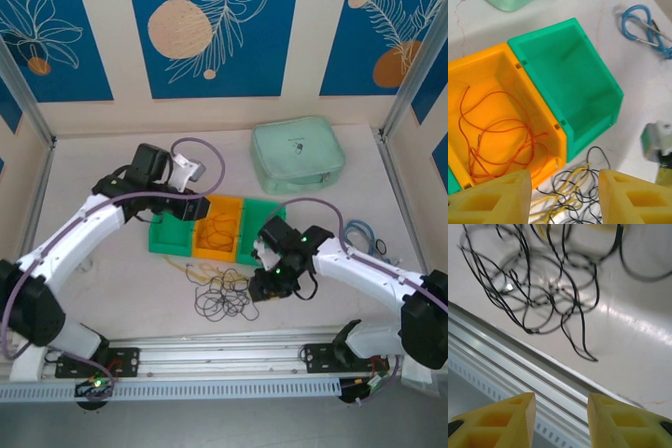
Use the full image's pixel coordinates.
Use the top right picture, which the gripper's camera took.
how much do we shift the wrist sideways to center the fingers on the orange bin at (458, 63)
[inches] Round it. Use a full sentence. I need to move sideways to line up with the orange bin at (458, 63), and the move is 5 inches to the left.
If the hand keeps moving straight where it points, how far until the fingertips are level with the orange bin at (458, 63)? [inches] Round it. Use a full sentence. Measured along the approach axis, the fingertips are short of the orange bin at (458, 63) by 6 inches.
